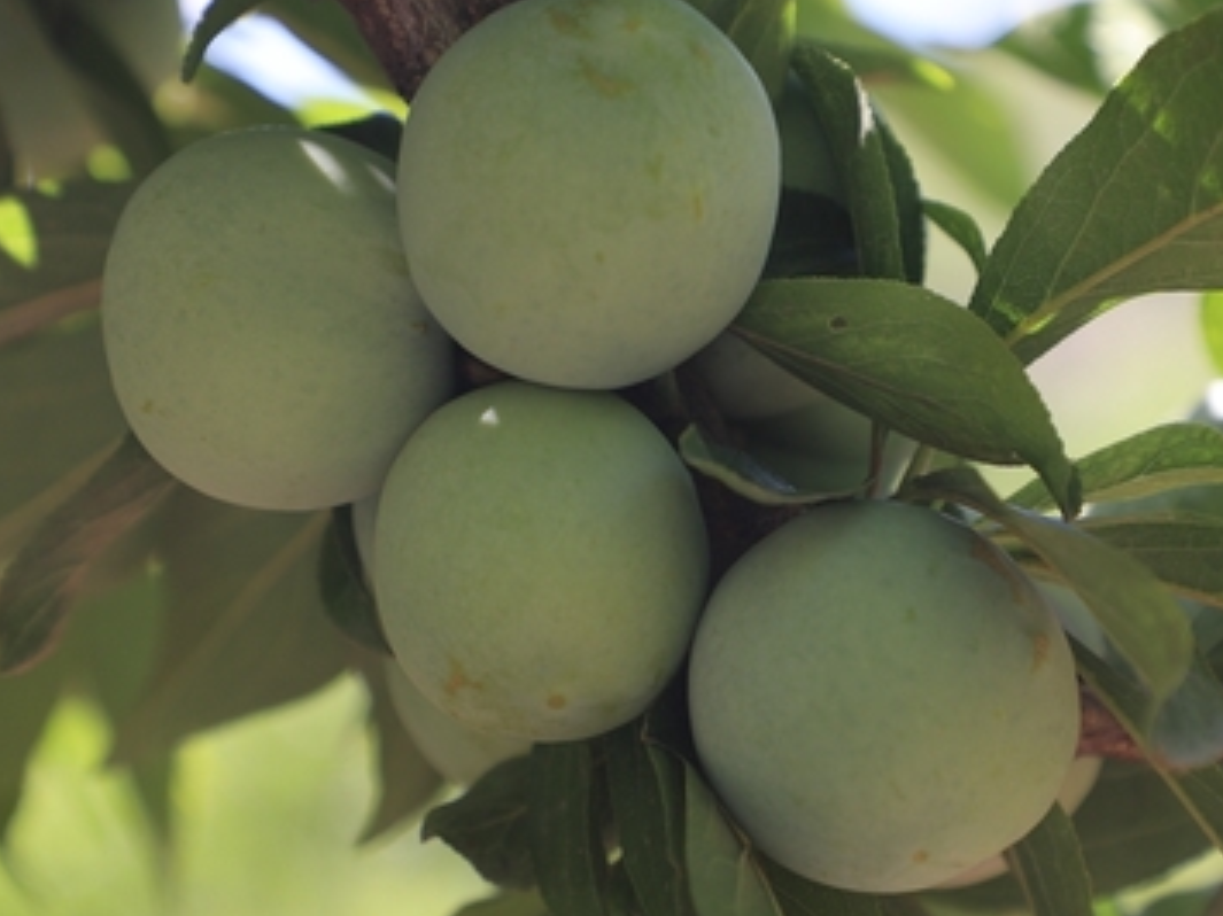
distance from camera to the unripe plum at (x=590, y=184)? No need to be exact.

274 millimeters

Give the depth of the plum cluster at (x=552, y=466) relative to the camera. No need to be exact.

280 millimeters

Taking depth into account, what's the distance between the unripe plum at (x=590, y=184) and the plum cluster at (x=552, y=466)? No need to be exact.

29 millimeters

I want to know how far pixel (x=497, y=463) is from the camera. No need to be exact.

280 millimeters

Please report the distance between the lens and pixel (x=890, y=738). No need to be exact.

275 millimeters

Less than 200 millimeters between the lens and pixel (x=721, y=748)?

No

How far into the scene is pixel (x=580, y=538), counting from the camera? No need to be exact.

278 millimeters

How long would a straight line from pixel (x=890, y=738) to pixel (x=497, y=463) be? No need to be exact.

49 millimeters

